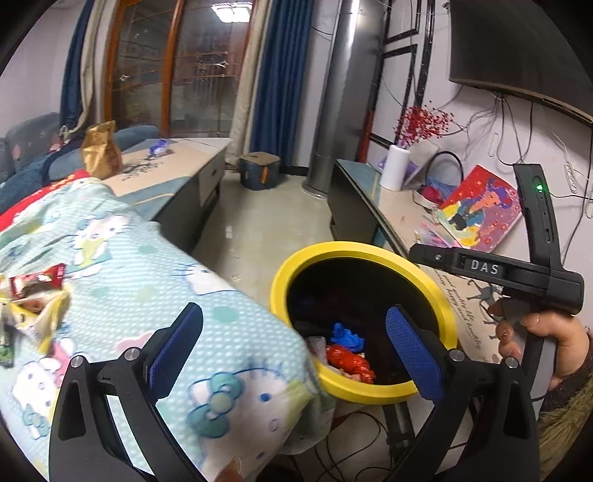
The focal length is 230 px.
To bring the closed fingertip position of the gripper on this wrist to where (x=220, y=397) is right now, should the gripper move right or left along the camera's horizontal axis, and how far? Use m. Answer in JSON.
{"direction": "left", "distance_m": 0.047}

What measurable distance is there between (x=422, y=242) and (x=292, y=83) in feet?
5.575

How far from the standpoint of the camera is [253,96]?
1.582 m

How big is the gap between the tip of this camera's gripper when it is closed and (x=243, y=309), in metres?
0.073

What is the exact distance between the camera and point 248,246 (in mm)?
1174

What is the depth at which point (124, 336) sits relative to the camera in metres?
0.128

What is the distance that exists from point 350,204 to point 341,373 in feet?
2.453

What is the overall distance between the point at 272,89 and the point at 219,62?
775 millimetres

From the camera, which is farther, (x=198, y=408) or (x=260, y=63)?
(x=260, y=63)

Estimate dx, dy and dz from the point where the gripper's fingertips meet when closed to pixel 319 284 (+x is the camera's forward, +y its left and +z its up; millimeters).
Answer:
(257, -43, -35)

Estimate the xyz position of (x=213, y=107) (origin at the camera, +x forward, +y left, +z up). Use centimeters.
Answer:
(188.2, 81.7, 136.5)

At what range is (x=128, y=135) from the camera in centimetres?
131.5

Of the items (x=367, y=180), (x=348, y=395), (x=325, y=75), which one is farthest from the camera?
(x=325, y=75)

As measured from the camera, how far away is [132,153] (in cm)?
102.4

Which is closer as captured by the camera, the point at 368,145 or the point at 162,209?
the point at 162,209

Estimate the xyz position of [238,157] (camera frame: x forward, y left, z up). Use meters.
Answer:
(1.876, 0.499, 0.763)

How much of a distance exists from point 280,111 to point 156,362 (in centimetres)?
196.8

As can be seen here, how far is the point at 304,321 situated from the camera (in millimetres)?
435

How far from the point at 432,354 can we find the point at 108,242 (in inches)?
11.98

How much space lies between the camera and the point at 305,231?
136.3 centimetres

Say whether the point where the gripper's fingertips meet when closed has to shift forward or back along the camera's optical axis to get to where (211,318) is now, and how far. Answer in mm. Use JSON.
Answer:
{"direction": "forward", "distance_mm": 34}

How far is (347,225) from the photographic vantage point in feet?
3.305

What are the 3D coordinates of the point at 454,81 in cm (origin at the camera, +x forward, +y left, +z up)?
(59.1, -67.8, 68.7)

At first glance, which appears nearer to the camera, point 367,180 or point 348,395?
point 348,395

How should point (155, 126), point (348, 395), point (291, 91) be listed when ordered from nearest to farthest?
point (348, 395), point (291, 91), point (155, 126)

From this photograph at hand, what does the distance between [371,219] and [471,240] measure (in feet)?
1.182

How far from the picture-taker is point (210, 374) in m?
0.126
